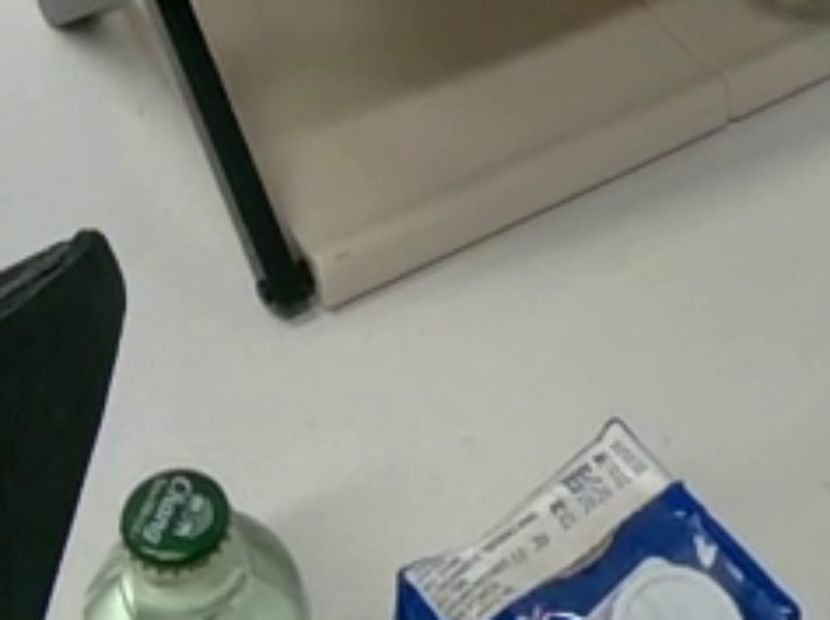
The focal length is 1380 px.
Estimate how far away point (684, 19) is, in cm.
72.0
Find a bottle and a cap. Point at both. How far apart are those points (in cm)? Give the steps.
Bottle: pixel (197, 618), depth ~ 35.9 cm
Cap: pixel (173, 523), depth ~ 34.5 cm
Gap in the image plane ~ 2.9 cm
Depth gap = 35.9 - 34.5 = 1.4 cm
Straight-line distance = sqrt(gap in the image plane**2 + depth gap**2) = sqrt(2.9**2 + 1.4**2) = 3.2 cm
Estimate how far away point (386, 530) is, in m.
0.531
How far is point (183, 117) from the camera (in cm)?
66.5
